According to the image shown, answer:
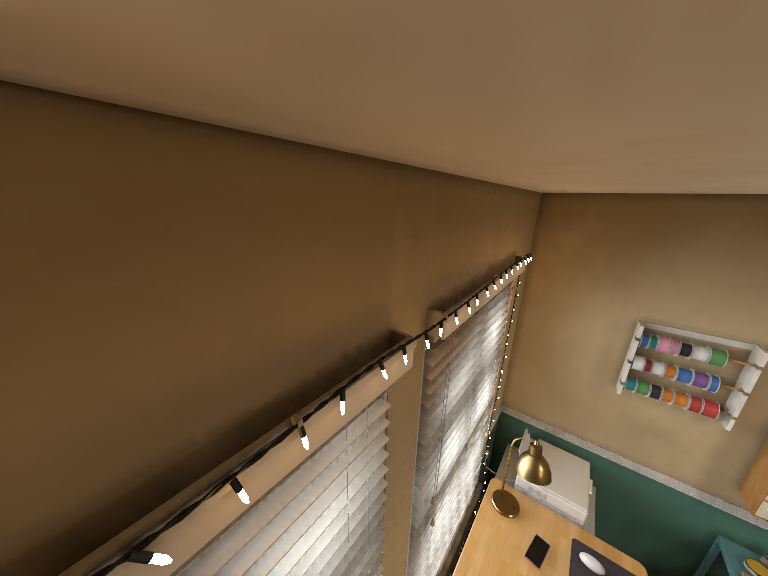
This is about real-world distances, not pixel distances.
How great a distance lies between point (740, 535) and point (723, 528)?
0.055 m

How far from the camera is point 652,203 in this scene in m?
1.285

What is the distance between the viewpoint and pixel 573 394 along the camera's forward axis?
1683mm

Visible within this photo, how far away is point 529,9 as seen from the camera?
0.086 metres

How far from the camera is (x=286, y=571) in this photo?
414mm

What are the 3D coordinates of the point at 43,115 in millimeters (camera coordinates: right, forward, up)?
(-208, 166, 105)

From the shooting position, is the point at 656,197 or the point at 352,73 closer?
the point at 352,73

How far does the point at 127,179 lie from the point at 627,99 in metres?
0.333

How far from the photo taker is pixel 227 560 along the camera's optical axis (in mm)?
320

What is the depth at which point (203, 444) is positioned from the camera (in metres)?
0.288

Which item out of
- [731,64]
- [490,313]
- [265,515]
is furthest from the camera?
[490,313]

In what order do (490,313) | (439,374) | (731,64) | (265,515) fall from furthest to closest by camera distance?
(490,313), (439,374), (265,515), (731,64)

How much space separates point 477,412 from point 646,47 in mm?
1466

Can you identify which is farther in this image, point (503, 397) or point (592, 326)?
point (503, 397)

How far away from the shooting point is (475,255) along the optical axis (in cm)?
85.8

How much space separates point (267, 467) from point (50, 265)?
0.258 m

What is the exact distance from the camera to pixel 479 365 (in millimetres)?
1178

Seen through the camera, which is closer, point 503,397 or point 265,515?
point 265,515

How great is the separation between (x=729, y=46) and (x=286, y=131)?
0.275 meters

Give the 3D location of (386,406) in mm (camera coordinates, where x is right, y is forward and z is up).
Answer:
(5, 563, -245)

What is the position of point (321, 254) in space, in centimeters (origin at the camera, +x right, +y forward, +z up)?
(-8.3, 36.2, 4.4)

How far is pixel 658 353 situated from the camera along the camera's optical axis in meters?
1.397

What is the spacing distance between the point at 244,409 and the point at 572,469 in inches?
82.32
